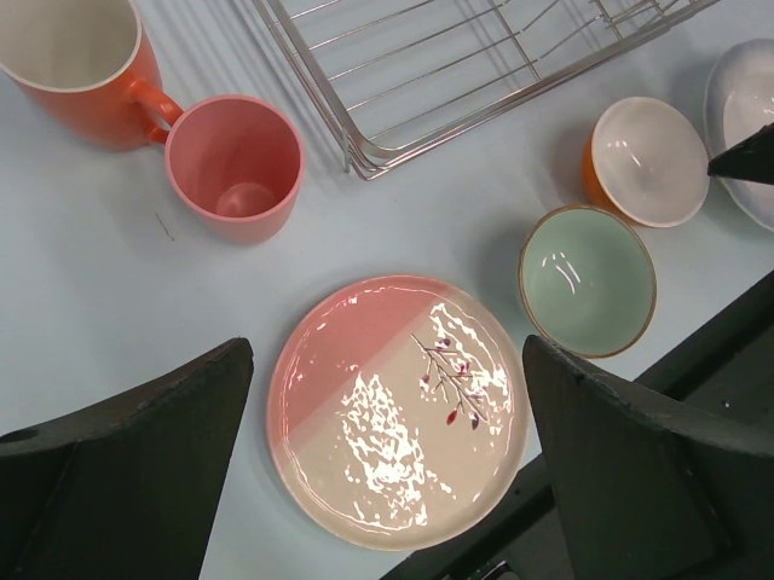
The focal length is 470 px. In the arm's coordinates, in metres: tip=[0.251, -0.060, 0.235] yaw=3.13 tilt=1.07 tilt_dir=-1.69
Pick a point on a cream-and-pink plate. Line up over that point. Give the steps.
Cream-and-pink plate: at (399, 411)
Going straight down, the gripper lands at: (332, 367)
Offset right in the picture ≈ 0.052 m
Offset up in the picture ≈ -0.033 m
Picture right, in the arm's axes = (cos(yaw), sin(yaw)) = (cos(3.13), sin(3.13)) = (-1.000, 0.012)
Picture up, in the arm's axes = (-sin(yaw), cos(yaw)) = (-0.012, -1.000)
Move = offset right × picture right + offset up × picture up = 0.052 × (-1.000, 0.012) + (-0.033) × (-0.012, -1.000) = (-0.052, 0.034) m
New position = tip + move = (0.251, -0.060) + (-0.052, 0.034) = (0.199, -0.026) m
Distance to move = √((-0.052)² + 0.034²) = 0.062 m
Lined up to begin with (within 0.02 m)? 0.062 ≥ 0.02, so no
